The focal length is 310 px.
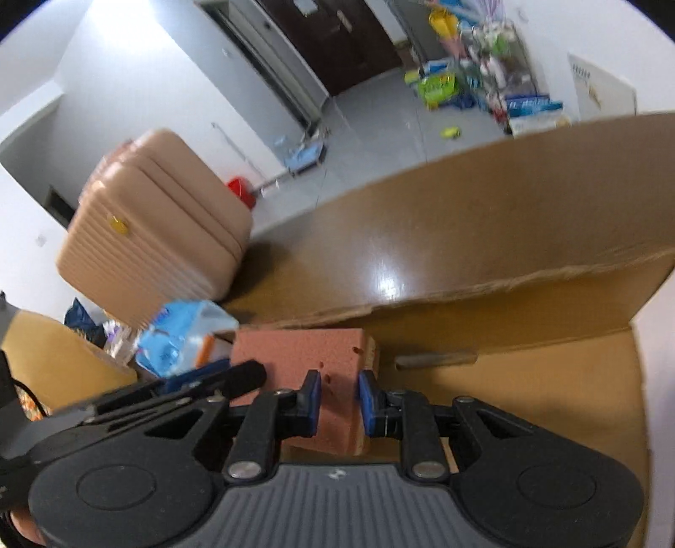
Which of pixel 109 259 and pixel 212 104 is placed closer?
pixel 109 259

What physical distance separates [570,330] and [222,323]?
1.075ft

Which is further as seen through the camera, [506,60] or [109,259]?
[506,60]

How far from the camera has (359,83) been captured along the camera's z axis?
3.513 meters

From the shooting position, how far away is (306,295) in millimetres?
322

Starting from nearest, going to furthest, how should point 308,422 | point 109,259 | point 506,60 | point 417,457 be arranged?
1. point 417,457
2. point 308,422
3. point 109,259
4. point 506,60

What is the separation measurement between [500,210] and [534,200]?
3.5cm

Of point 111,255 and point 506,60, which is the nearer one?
point 111,255

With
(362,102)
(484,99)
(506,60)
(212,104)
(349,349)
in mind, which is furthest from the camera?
(362,102)

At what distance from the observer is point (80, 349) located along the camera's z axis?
36.1cm

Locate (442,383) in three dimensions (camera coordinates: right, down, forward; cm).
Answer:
(6.7, 5.2, 19.1)

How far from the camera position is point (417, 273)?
0.258 metres

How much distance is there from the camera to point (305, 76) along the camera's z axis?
3.261 metres

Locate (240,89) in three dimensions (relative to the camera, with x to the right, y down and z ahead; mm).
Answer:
(-853, -1851, 2155)

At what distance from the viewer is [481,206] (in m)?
0.259

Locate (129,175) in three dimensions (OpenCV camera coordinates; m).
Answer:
(-0.230, -0.142, 0.267)

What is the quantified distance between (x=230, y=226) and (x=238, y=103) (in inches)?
94.81

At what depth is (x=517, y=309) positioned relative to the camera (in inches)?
5.64

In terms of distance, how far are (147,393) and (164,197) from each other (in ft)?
0.769

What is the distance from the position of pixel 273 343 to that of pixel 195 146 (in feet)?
9.290

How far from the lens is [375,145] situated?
2.156m

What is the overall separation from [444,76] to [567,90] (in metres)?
1.288

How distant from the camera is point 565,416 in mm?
135
